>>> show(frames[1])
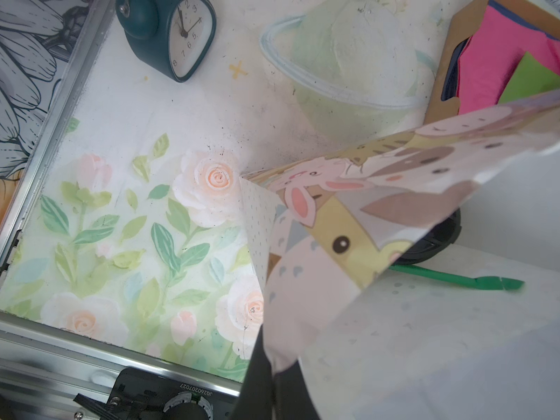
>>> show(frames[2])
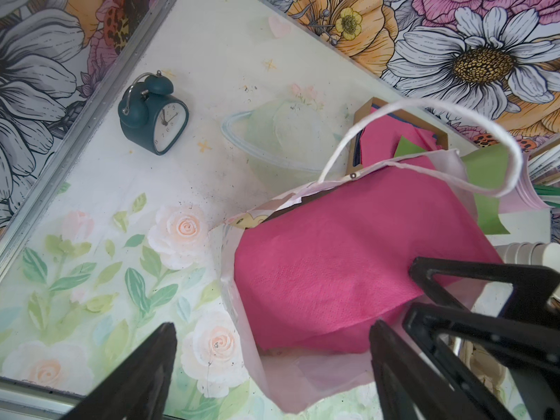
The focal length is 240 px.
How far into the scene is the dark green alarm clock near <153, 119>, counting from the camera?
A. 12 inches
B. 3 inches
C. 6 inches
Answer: A. 12 inches
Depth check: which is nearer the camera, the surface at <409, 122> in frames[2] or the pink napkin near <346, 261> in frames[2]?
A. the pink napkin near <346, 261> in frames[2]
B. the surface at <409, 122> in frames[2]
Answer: A. the pink napkin near <346, 261> in frames[2]
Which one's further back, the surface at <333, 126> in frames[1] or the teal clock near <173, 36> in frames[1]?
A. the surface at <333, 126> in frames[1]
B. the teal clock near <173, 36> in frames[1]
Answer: A. the surface at <333, 126> in frames[1]
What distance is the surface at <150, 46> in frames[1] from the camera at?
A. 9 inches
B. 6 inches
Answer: A. 9 inches
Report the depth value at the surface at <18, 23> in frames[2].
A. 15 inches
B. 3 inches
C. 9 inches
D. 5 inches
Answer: C. 9 inches
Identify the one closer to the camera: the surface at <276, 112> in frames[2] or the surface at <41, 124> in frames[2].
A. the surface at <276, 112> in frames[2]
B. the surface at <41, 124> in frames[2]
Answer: B. the surface at <41, 124> in frames[2]
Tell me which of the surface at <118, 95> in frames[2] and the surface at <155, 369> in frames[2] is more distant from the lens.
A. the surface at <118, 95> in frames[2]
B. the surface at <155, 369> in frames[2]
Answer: A. the surface at <118, 95> in frames[2]
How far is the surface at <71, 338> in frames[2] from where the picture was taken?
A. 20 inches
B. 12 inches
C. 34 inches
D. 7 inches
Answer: B. 12 inches
